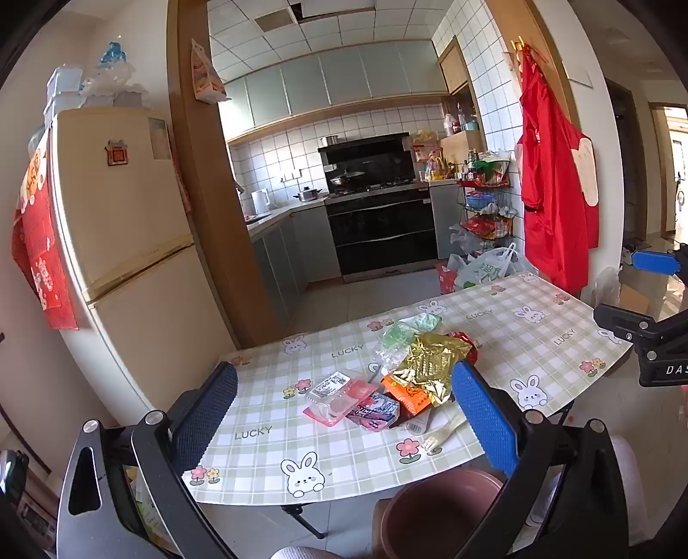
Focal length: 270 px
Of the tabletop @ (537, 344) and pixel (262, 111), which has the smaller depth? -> tabletop @ (537, 344)
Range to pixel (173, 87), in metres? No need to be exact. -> 0.63
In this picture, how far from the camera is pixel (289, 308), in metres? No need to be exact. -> 1.81
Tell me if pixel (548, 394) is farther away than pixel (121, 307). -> No.
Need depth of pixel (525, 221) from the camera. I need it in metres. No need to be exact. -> 1.07
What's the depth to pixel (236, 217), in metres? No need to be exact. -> 1.06
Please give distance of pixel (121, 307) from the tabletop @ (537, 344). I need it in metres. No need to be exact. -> 1.05
